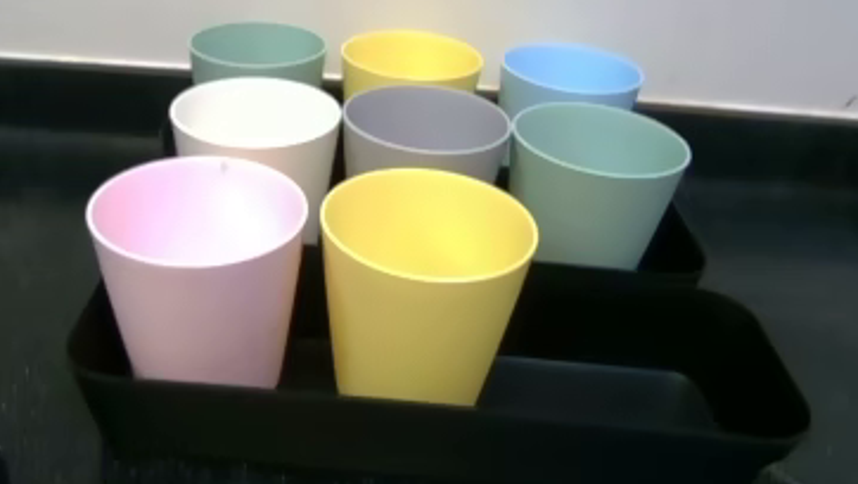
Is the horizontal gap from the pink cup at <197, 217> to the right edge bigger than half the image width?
yes

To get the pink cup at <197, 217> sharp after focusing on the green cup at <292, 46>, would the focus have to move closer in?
yes

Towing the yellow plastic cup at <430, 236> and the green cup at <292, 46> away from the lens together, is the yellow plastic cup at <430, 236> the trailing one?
yes

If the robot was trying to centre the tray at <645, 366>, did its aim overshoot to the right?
no

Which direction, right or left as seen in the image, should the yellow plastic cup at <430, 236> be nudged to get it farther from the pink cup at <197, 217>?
right

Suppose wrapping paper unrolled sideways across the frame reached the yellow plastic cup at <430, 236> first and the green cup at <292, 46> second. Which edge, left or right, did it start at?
right

